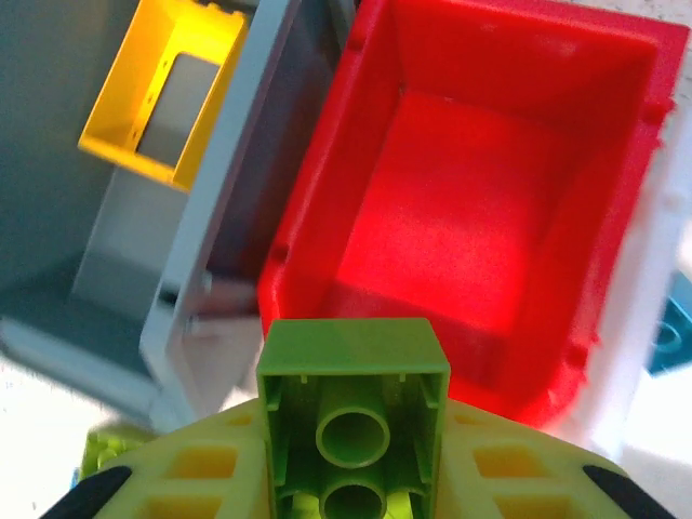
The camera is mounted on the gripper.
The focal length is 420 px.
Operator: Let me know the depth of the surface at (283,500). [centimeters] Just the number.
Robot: 7.7
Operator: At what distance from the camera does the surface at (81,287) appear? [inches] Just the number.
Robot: 10.4
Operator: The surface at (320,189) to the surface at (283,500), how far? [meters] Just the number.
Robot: 0.117
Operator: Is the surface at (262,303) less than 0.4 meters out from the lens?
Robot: Yes
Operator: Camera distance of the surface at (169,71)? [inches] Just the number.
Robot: 10.4
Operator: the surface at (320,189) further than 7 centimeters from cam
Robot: Yes
